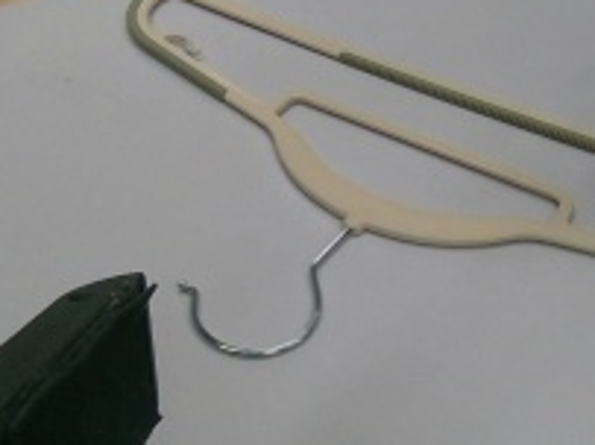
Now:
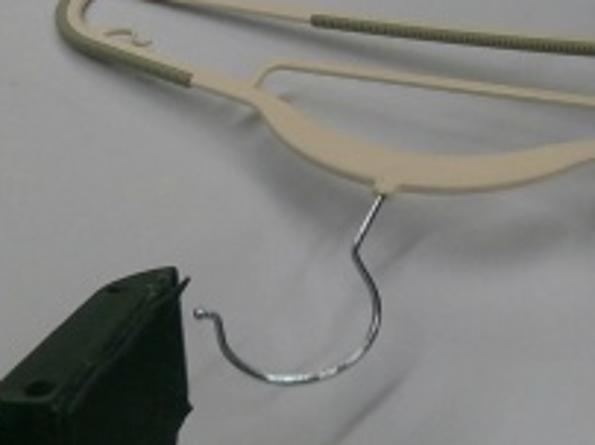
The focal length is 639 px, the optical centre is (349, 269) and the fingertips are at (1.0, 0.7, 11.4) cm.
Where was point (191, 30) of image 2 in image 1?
[238, 43]
